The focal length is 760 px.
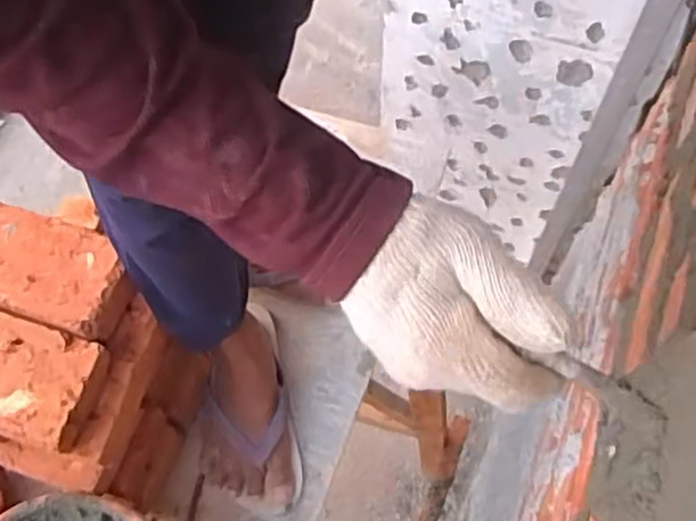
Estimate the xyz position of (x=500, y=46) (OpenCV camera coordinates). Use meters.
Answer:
(0.234, -0.330, 1.172)

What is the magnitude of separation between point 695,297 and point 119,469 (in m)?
0.56

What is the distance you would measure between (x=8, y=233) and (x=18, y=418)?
0.603ft

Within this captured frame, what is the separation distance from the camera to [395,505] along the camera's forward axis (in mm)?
1996

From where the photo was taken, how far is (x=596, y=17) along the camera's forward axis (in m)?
1.06

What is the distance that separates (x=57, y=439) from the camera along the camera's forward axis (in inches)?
25.25

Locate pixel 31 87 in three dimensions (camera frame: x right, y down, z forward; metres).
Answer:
(-0.129, -0.071, 0.303)

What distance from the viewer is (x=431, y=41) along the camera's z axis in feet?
3.98

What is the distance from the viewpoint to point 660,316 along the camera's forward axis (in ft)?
1.83

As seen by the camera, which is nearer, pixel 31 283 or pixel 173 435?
pixel 31 283

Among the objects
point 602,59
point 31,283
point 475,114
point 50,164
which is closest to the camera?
point 31,283

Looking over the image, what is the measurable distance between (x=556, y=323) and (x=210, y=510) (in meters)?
0.63

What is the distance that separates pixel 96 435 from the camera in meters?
0.68

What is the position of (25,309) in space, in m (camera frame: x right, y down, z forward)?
(-0.295, 0.045, 0.681)

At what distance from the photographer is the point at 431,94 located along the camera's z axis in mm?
1326

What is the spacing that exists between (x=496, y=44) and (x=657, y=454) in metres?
0.97

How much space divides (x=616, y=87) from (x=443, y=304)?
90.8 centimetres

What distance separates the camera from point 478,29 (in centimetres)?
115.7

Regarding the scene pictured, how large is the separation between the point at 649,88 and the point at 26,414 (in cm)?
93.4

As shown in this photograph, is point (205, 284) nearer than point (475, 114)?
Yes

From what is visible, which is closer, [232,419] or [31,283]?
[31,283]

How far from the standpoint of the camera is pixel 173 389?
84.5 cm

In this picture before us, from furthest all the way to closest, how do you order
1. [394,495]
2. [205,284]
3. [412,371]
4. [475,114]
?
[394,495] → [475,114] → [205,284] → [412,371]
